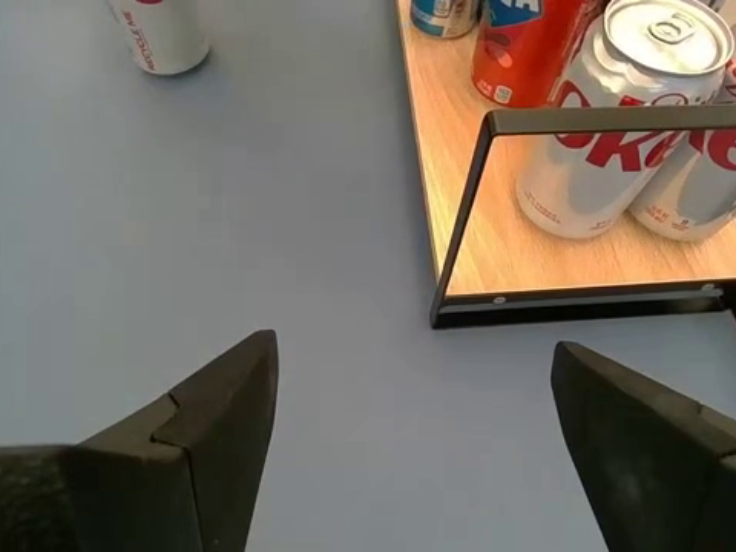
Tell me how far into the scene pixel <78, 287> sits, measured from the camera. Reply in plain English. Looking through the camera, pixel <78, 287> is about 33.1 cm away.
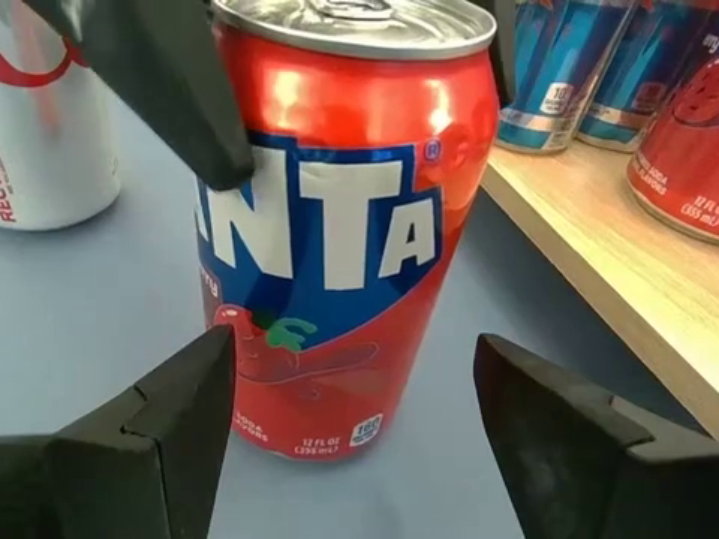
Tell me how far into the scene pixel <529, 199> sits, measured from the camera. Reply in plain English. Looking through the camera, pixel <529, 199> is about 20.6 cm away.
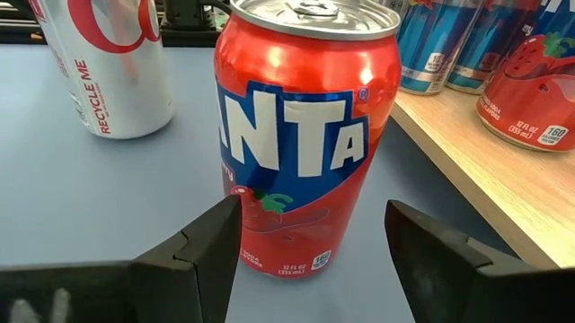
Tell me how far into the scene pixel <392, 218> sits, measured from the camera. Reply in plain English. Looking through the camera, pixel <392, 218> is about 9.7 cm away.
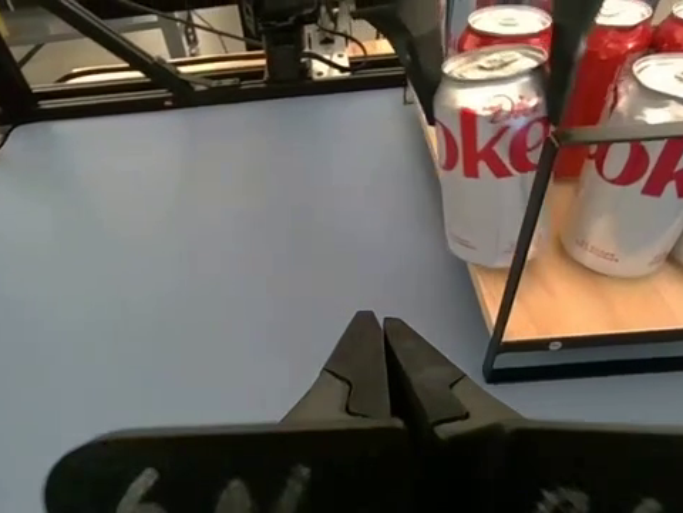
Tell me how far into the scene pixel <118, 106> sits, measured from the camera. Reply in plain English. Looking through the camera, pixel <118, 106> is about 61.6 cm away.
